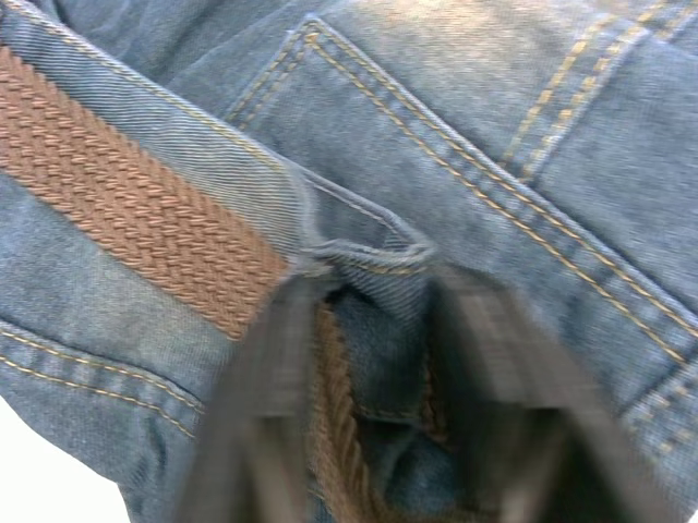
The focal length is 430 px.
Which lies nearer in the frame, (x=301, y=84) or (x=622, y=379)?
(x=622, y=379)

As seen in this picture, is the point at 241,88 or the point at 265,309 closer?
the point at 265,309

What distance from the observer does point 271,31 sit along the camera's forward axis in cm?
12.8

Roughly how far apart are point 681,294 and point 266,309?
0.257ft

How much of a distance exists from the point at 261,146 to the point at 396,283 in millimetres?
51

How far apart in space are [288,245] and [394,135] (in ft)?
0.130

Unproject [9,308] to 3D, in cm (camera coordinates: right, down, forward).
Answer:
(-8.8, 1.3, 10.9)

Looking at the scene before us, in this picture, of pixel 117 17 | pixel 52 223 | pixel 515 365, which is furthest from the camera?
pixel 117 17

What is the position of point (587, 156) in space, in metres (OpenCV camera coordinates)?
(0.054, -0.023, 0.094)

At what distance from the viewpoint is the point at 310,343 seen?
2.65 inches

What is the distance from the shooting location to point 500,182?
0.098 metres

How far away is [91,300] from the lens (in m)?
0.107

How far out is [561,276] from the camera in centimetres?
9.0

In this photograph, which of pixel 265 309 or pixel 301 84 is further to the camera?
pixel 301 84

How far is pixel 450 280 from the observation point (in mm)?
76

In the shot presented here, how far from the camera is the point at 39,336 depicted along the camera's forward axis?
10.7cm

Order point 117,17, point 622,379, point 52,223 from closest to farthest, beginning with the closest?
point 622,379 → point 52,223 → point 117,17

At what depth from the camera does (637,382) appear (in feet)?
0.260

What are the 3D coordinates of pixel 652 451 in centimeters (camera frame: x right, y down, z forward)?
(5.4, 3.4, 7.5)

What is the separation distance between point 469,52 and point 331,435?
0.321 ft

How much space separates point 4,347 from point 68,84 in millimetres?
73

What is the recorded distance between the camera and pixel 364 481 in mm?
80
